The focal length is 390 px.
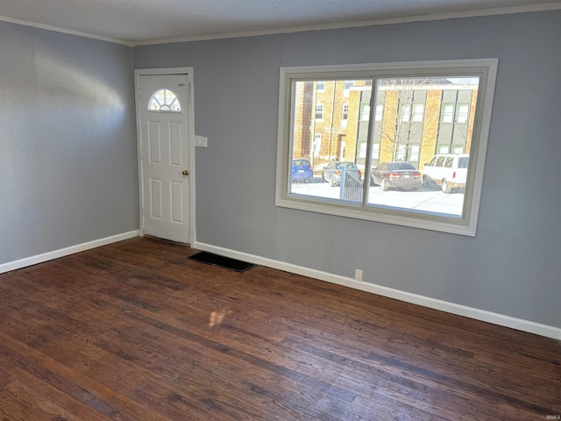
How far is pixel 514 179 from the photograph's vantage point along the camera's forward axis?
9.82 ft

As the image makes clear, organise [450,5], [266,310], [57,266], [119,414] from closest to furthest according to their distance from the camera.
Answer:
[119,414] → [450,5] → [266,310] → [57,266]

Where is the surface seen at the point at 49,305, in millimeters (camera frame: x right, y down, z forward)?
(-1919, 790, 3258)

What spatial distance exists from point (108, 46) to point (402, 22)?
327 centimetres

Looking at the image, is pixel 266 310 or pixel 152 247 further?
pixel 152 247

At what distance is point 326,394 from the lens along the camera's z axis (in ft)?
7.59

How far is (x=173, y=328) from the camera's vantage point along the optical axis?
298cm

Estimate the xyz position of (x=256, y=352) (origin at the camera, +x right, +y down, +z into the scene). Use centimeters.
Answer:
(-17, 98, 271)

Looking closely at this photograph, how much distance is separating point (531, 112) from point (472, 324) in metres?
1.70

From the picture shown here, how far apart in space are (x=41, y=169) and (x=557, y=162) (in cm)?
465

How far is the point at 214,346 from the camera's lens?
9.04 feet

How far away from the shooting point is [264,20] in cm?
344

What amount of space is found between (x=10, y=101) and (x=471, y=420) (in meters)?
4.51

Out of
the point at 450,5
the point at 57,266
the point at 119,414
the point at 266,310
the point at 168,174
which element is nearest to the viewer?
the point at 119,414

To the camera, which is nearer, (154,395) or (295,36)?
(154,395)

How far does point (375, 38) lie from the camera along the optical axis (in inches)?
132

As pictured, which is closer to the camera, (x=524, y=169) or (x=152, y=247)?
(x=524, y=169)

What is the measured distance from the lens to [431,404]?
7.43ft

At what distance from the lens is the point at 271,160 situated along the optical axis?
13.4 feet

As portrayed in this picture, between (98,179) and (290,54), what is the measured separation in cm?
268

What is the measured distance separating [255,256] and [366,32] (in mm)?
2486

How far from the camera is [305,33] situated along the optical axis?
3.67 meters

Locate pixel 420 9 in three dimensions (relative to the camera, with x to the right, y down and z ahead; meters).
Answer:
(1.04, -1.50, 2.93)
